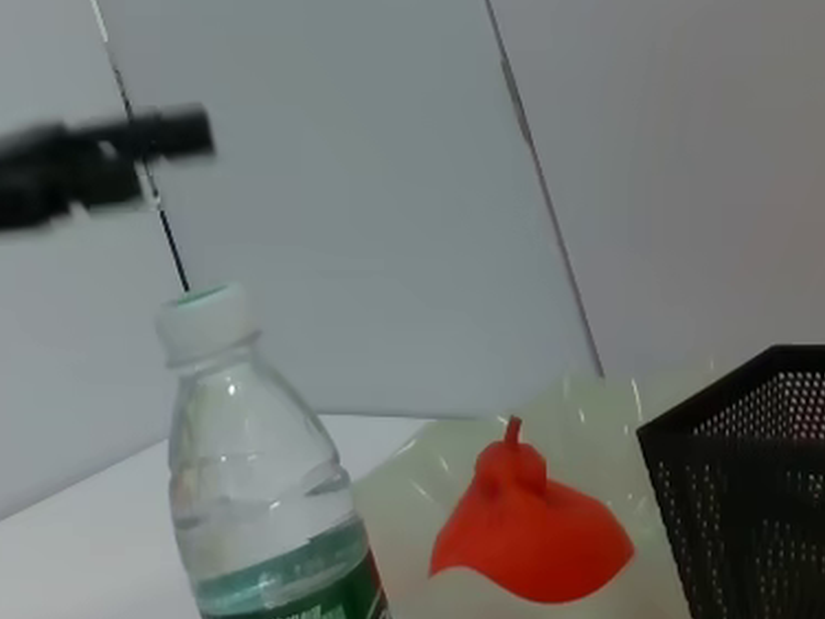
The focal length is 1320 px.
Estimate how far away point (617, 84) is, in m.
0.666
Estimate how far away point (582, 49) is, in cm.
67.7
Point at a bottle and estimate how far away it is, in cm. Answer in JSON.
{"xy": [268, 530], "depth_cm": 41.7}
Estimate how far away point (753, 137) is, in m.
0.615
